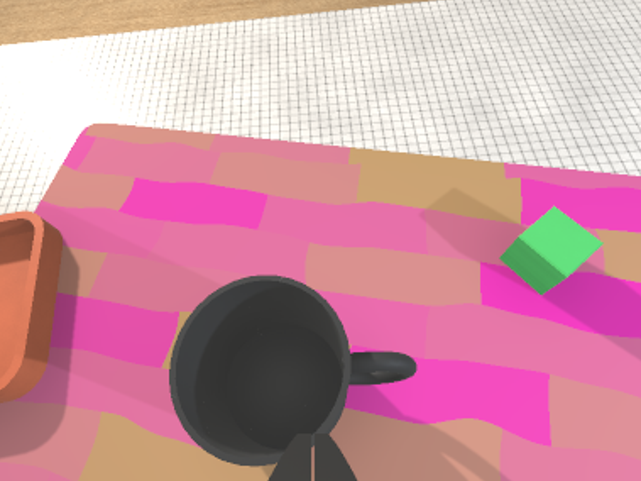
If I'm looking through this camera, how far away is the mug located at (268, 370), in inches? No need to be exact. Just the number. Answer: 10
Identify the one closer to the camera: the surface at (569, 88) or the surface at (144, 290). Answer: surface at (144, 290)
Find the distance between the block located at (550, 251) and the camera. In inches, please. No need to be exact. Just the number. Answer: 10
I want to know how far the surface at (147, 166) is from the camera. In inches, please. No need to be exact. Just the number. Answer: 14
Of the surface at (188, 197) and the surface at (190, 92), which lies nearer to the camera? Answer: surface at (188, 197)
